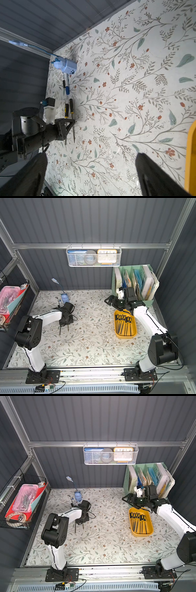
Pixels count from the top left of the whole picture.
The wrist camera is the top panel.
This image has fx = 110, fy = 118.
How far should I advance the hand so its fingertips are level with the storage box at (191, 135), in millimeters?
62 mm.
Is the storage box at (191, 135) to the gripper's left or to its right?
Right.
